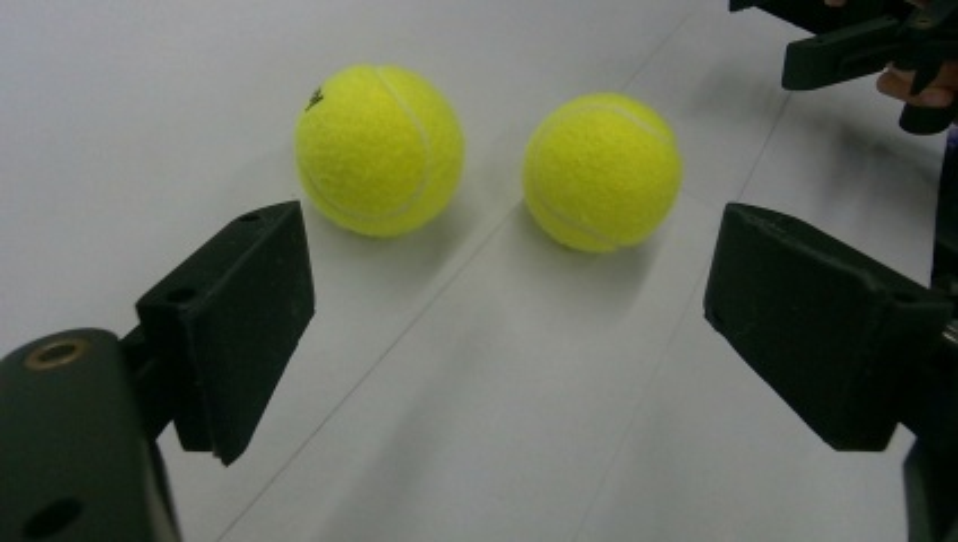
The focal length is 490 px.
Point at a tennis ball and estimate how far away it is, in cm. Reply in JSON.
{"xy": [380, 143], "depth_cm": 16.7}
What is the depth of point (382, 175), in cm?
17.0
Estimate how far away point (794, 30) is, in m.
0.41
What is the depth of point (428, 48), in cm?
29.4
